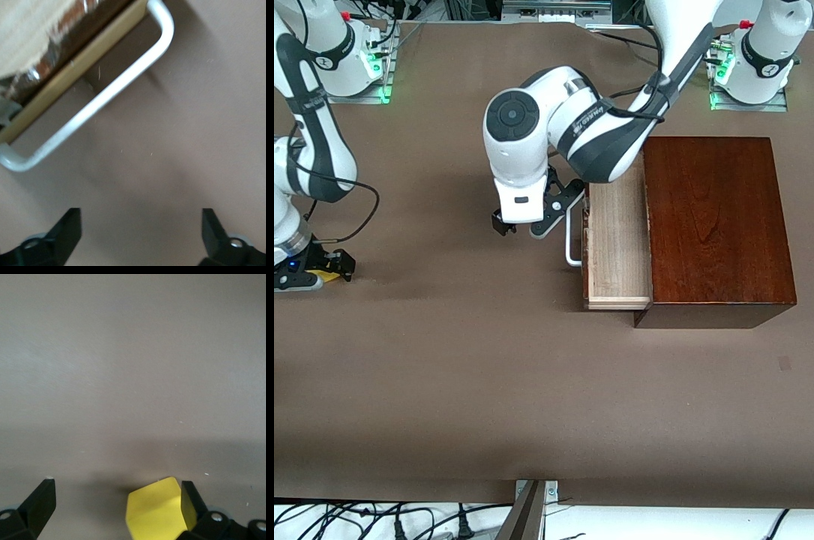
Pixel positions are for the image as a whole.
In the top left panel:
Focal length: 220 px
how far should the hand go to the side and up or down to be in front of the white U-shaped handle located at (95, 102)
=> Approximately 3.4cm left and 8.7cm up.
